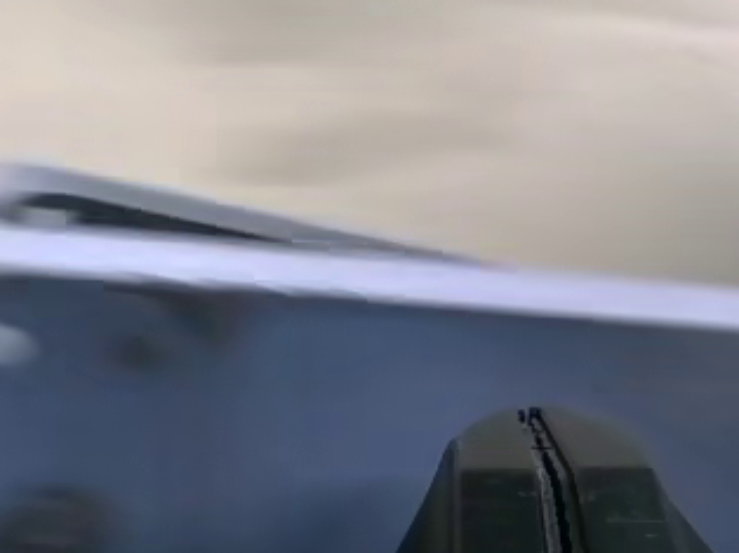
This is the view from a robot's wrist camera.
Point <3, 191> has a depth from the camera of 8.4 inches.
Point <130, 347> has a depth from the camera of 5.4 inches.
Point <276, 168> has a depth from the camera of 9.4 inches.
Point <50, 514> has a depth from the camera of 4.6 inches.
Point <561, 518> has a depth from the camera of 2.8 inches.
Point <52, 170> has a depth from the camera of 8.8 inches.
